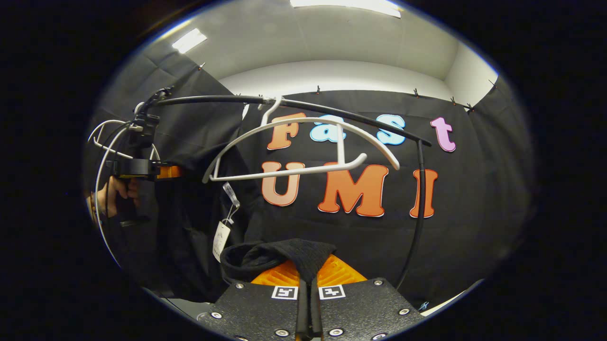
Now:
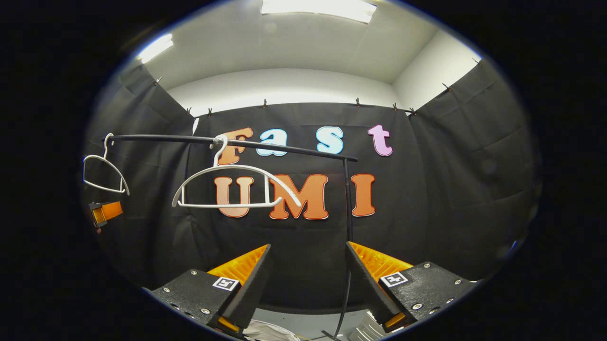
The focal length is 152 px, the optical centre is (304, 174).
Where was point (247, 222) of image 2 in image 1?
[291, 213]
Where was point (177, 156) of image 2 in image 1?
[224, 138]
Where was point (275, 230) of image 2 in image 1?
[321, 225]
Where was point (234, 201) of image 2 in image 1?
[280, 188]
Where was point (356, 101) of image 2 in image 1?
[415, 92]
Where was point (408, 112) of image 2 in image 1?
[466, 108]
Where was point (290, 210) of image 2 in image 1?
[342, 203]
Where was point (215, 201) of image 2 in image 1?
[259, 185]
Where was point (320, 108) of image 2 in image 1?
[379, 95]
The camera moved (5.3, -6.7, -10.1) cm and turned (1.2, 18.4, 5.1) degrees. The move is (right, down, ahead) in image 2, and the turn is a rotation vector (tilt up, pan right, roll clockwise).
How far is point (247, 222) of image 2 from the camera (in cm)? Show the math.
Same point in image 1: (291, 213)
Lens distortion: too large to triangulate
Depth ≈ 98.8 cm
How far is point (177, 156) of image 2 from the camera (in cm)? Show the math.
Same point in image 1: (224, 138)
Lens distortion: too large to triangulate
Depth ≈ 98.9 cm
